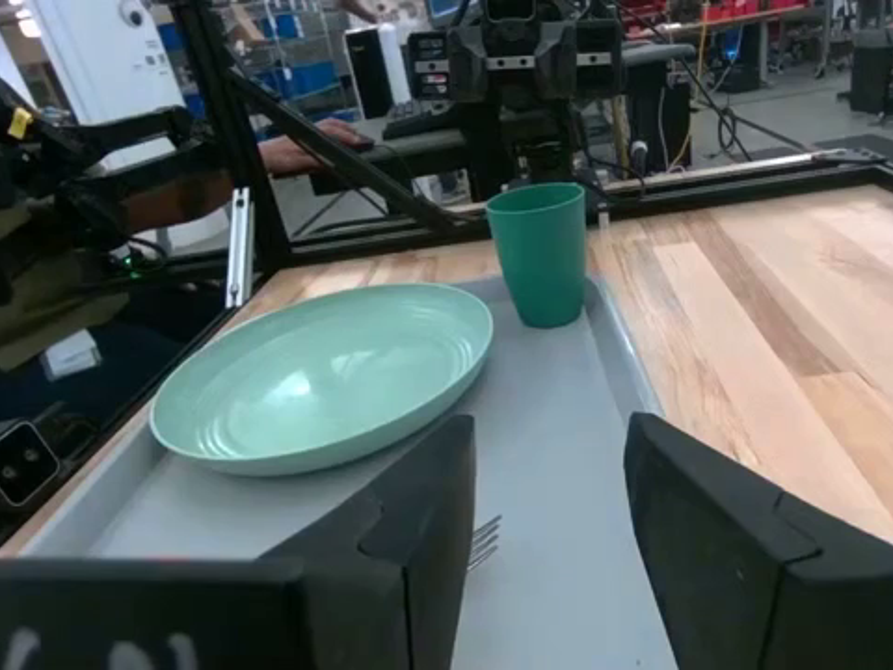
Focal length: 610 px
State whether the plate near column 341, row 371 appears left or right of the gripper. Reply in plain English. Aligning the TCP with the plate near column 341, row 371 requires a shift to the left.
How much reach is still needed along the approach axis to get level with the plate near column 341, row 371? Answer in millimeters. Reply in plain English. Along the tool axis, the plate near column 341, row 371 sits beyond the tool tip by 352 mm.
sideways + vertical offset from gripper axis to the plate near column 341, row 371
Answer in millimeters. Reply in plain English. To line the gripper up with the plate near column 341, row 371 in its own frame, it should move 136 mm to the left and 139 mm down.
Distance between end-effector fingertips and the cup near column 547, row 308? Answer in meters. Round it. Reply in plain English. Right now, the cup near column 547, row 308 is 0.39 m from the gripper tips.
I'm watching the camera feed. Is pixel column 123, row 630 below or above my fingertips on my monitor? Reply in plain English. Pixel column 123, row 630 appears below the fingertips in the frame.
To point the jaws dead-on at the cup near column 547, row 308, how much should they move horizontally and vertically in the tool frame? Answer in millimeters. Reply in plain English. In the gripper's own frame, pointing the fingers straight at the cup near column 547, row 308 calls for a shift of 31 mm to the right and 95 mm down.
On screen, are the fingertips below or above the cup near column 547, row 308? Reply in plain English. In the picture, the fingertips are below the cup near column 547, row 308.
